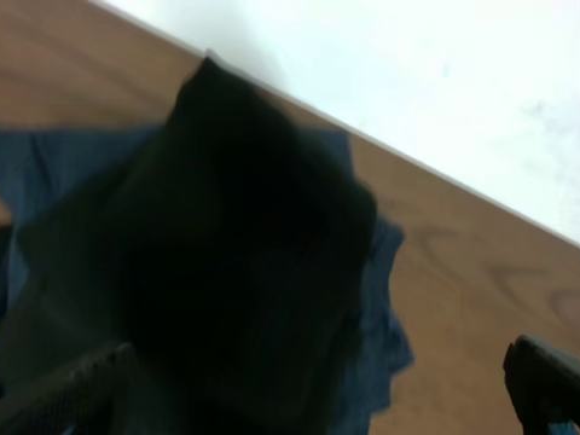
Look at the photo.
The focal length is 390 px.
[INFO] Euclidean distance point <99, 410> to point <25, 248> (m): 0.150
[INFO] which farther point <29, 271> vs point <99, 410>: point <29, 271>
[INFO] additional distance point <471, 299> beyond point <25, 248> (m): 0.241
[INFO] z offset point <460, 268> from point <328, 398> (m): 0.216
